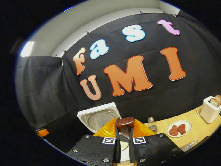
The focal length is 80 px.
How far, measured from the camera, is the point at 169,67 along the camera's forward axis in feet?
1.450

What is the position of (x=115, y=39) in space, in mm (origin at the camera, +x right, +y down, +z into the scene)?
(30, -486, 613)

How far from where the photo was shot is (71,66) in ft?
3.293

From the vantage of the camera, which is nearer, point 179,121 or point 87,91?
point 179,121

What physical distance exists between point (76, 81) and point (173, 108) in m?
1.238

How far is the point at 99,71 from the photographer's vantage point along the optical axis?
73.9 cm

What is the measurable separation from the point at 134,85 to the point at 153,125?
0.388 metres

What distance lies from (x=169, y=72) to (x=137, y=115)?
542mm

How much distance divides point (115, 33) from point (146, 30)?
0.312 meters

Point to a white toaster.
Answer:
(209, 110)

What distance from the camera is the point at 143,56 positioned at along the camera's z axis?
528 millimetres

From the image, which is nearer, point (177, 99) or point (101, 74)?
point (177, 99)

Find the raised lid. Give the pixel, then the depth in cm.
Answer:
[99, 117], 37.5 cm

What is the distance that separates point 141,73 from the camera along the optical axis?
553mm

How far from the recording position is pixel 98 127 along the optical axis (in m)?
0.387

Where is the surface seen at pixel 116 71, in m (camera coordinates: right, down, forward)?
(0.056, -0.114, 0.644)

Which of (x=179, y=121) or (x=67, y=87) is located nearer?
(x=179, y=121)

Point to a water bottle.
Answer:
[152,124]

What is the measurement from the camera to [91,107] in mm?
989

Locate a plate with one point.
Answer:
(188, 125)

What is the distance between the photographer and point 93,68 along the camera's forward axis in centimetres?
77.4
